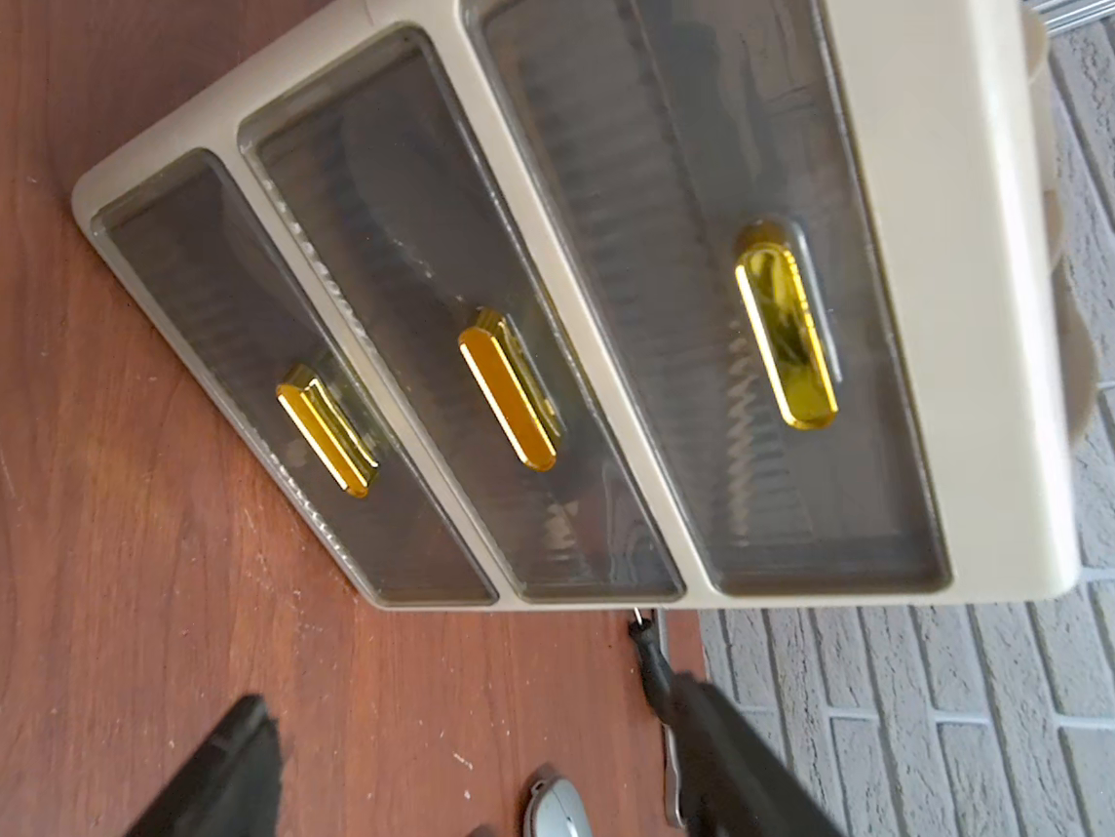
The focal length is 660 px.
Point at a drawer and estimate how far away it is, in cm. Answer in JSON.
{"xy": [365, 157], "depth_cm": 17.6}
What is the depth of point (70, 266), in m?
0.222
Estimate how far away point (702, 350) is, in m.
0.172
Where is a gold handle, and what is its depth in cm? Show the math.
Position in the image: (767, 275)
Endpoints: (751, 226), (818, 427)
Size in pixels = √((818 − 751)² + (427 − 226)²) = 212 px
Physical size ≈ 5.1 cm
Depth = focal length × physical size / size in pixels = 660 × 5.1 / 212 = 15.9 cm
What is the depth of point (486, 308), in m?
0.188
